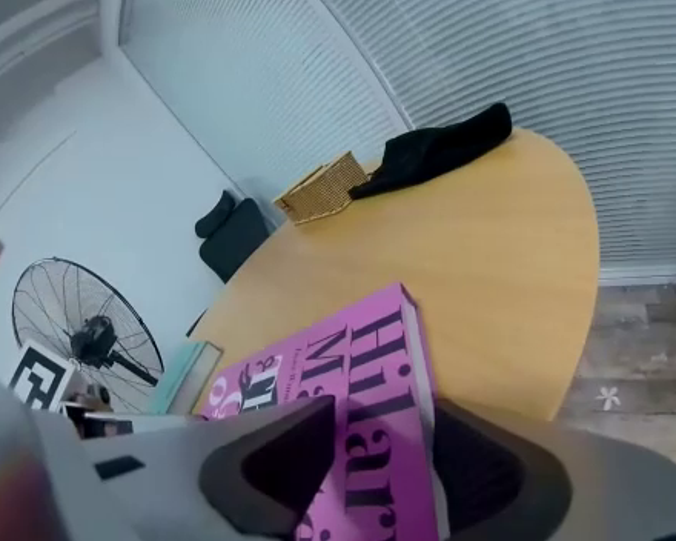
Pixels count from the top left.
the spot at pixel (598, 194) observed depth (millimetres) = 386
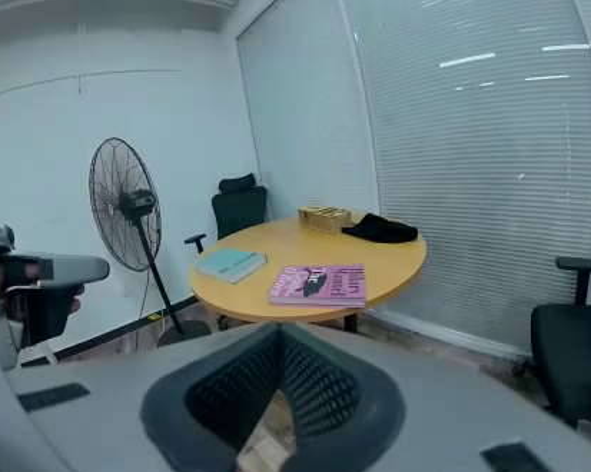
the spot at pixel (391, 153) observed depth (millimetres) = 1002
